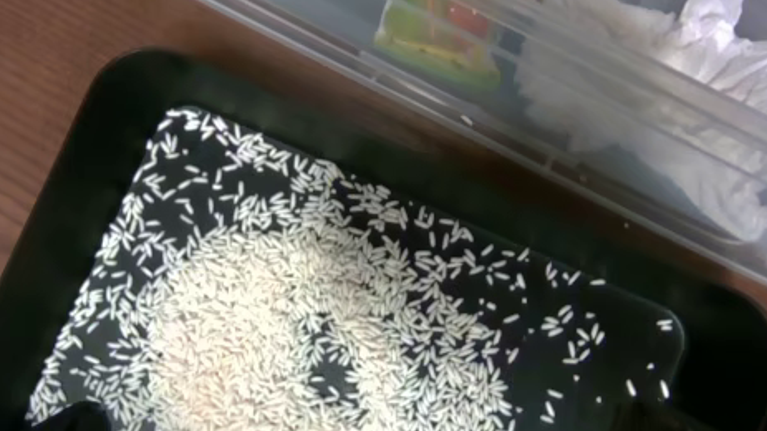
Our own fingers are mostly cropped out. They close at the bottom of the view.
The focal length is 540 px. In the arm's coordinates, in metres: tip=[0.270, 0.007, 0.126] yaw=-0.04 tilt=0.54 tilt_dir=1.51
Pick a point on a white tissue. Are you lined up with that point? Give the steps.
White tissue: at (754, 70)
Going straight down, the gripper lands at: (350, 345)
Gap right in the image ~ 0.151 m
Gap up in the image ~ 0.106 m
Image right, in the arm's axes = (cos(yaw), sin(yaw)) = (cos(-0.04), sin(-0.04)) = (0.999, -0.040)
Image up, in the arm's axes = (-sin(yaw), cos(yaw)) = (0.040, 0.999)
Move = gap right * image right + gap up * image up = 0.151 * (0.999, -0.040) + 0.106 * (0.040, 0.999) = (0.155, 0.100) m
Goal = tip + move = (0.270, 0.007) + (0.155, 0.100) = (0.425, 0.107) m
Distance to move = sqrt(0.155**2 + 0.100**2) = 0.184 m
Lined up (within 0.02 m)? 0.184 >= 0.02, so no
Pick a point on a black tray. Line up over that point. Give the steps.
Black tray: at (153, 80)
Going straight down, the gripper lands at: (350, 345)
Gap right in the image ~ -0.080 m
Gap up in the image ~ 0.107 m
Image right, in the arm's axes = (cos(yaw), sin(yaw)) = (cos(-0.04), sin(-0.04)) = (0.999, -0.040)
Image up, in the arm's axes = (-sin(yaw), cos(yaw)) = (0.040, 0.999)
Move = gap right * image right + gap up * image up = -0.080 * (0.999, -0.040) + 0.107 * (0.040, 0.999) = (-0.076, 0.110) m
Goal = tip + move = (0.270, 0.007) + (-0.076, 0.110) = (0.194, 0.117) m
Distance to move = sqrt((-0.076)**2 + 0.110**2) = 0.134 m
Lined up before the move (within 0.02 m)? 0.134 >= 0.02, so no
